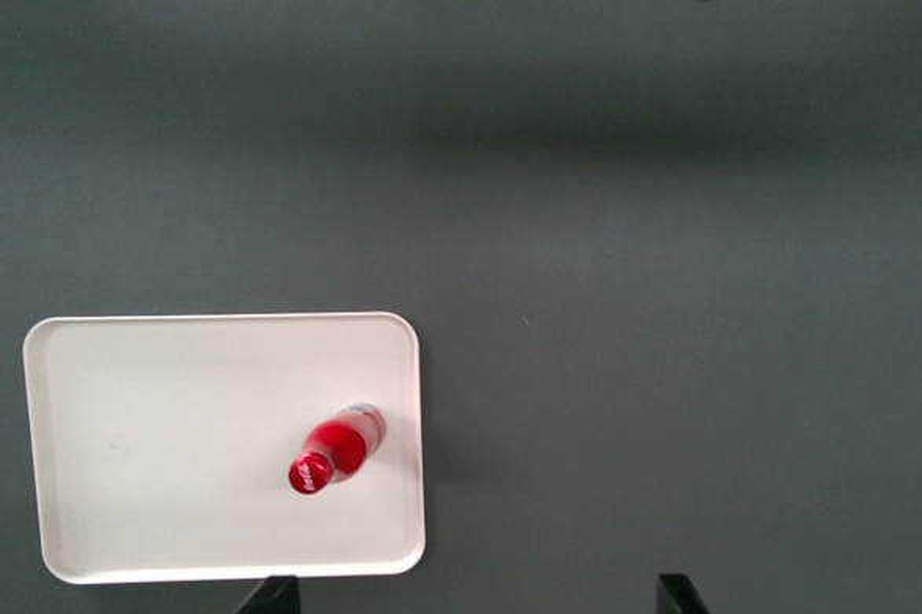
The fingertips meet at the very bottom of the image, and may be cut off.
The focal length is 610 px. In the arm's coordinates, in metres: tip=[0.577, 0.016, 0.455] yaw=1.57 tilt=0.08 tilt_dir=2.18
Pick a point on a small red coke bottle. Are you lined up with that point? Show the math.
Small red coke bottle: at (340, 443)
Spot straight below the gripper: (473, 392)
Gap right in the image ≈ -0.106 m
Gap up in the image ≈ -0.024 m
Image right, in the arm's axes = (cos(yaw), sin(yaw)) = (cos(1.57), sin(1.57)) = (0.001, 1.000)
Image up, in the arm's axes = (-sin(yaw), cos(yaw)) = (-1.000, 0.001)
Move = gap right · image right + gap up · image up = -0.106 · (0.001, 1.000) + (-0.024) · (-1.000, 0.001) = (0.024, -0.106) m
New position = tip + move = (0.577, 0.016) + (0.024, -0.106) = (0.601, -0.090) m
Distance to move = √(0.024² + (-0.106)²) = 0.109 m
Lined up (within 0.02 m)? 0.109 ≥ 0.02, so no
